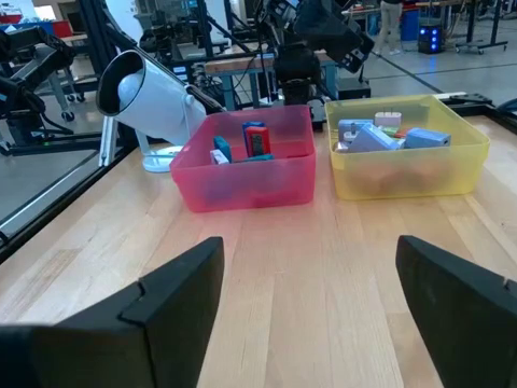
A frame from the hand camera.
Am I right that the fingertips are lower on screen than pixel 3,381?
No.

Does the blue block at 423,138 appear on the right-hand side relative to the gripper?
Yes.

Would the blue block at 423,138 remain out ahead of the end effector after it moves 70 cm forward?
No.

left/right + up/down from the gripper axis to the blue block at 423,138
Right by 18.6 cm, then down by 4.3 cm.

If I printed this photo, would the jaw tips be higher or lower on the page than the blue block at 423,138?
Lower.

